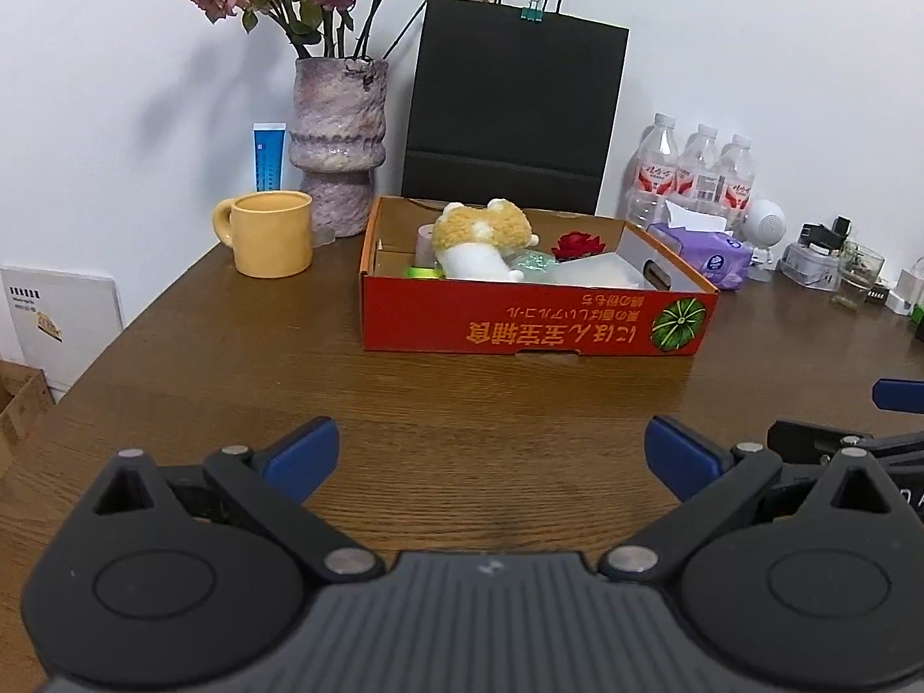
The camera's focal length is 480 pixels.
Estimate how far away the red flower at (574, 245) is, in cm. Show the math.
Real size: about 5.7 cm
Edge pixels: (552, 250), (600, 240)
Apparent size = sqrt((600 - 552)^2 + (250 - 240)^2) = 49 px
Depth = focal length * real size / apparent size = 480 * 5.7 / 49 = 55.8 cm
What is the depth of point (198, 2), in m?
0.364
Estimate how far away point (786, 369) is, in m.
0.465
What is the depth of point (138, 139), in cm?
63.3
